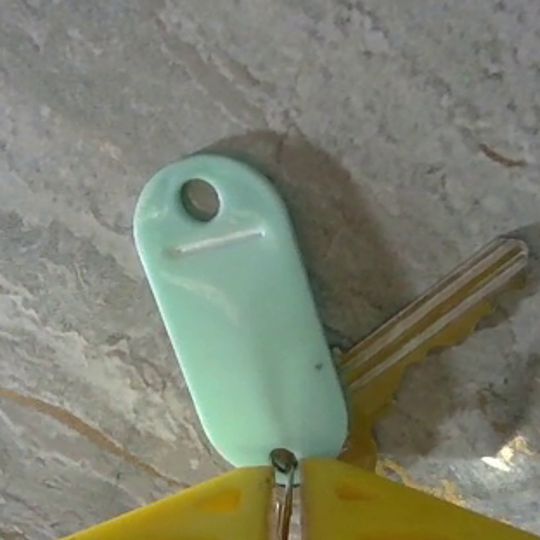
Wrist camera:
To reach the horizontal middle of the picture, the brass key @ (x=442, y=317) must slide left.
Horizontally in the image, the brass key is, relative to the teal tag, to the right.
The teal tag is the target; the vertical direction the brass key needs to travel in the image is up.
